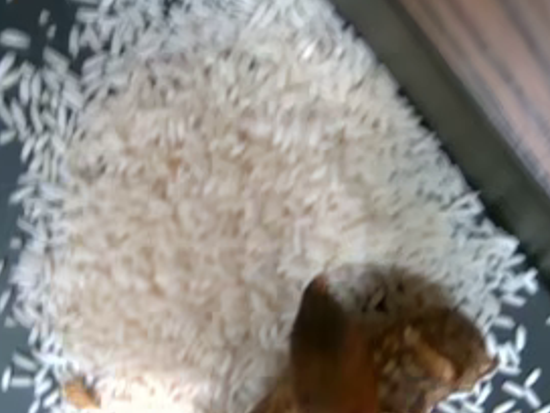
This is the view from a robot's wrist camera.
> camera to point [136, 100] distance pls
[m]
approx. 0.147m
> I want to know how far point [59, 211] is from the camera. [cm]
approx. 15.5cm
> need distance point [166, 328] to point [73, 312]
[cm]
approx. 2.3cm
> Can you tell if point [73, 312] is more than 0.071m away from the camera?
yep
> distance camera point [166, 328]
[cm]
approx. 16.0cm
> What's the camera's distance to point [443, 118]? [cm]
approx. 14.4cm
